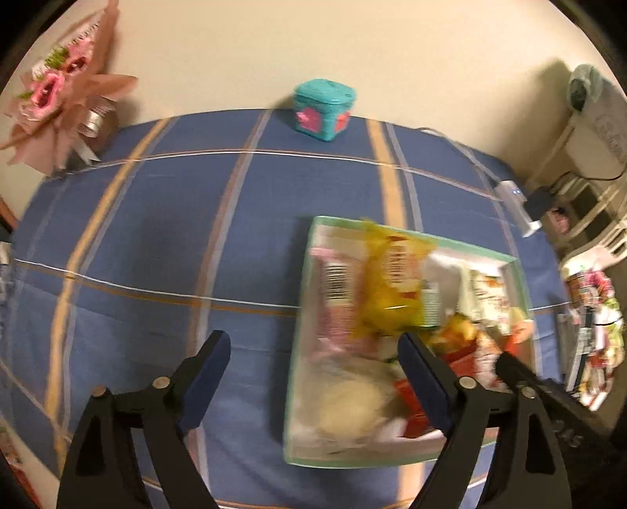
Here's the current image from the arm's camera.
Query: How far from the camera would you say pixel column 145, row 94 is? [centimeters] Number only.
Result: 32.0
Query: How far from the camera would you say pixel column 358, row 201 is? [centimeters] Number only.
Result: 29.8
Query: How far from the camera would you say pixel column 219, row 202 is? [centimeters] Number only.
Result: 27.8
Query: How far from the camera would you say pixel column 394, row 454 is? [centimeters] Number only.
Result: 16.7
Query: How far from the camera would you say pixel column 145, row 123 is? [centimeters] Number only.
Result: 37.3
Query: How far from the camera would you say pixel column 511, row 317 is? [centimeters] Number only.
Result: 21.8
